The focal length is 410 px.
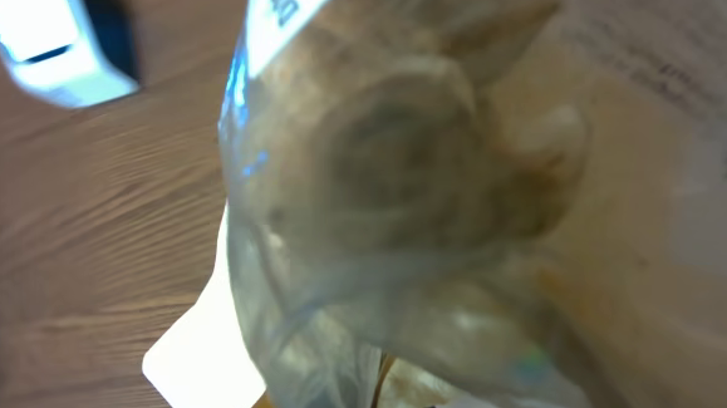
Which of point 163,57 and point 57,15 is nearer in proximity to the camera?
point 57,15

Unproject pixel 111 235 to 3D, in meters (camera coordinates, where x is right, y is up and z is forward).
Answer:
(-0.269, -0.034, 0.434)

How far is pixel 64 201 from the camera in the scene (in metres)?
0.452

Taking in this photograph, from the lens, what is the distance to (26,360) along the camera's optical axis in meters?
0.461

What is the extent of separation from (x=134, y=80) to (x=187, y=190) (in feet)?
0.429

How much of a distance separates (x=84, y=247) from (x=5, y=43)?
0.211 meters

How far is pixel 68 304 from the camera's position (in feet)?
1.466

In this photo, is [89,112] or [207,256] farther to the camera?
[89,112]

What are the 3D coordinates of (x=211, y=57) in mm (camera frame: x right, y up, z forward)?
(-151, 147, 407)

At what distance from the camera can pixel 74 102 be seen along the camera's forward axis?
1.407 feet

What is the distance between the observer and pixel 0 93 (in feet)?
1.582

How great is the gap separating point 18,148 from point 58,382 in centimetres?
27.1

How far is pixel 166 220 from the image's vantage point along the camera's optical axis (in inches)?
16.37

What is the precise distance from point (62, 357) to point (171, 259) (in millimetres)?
183

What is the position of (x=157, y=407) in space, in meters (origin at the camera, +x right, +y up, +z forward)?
(-0.210, -0.208, 0.412)

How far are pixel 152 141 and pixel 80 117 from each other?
0.101 meters

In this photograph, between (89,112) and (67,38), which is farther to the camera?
(89,112)

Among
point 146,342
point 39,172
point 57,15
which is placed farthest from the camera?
point 39,172

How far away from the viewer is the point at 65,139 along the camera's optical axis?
454 millimetres

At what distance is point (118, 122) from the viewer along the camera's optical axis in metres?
0.435

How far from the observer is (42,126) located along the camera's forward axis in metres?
0.464

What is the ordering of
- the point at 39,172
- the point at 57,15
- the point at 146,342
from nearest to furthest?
the point at 57,15, the point at 146,342, the point at 39,172

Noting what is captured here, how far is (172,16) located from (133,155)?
149 millimetres
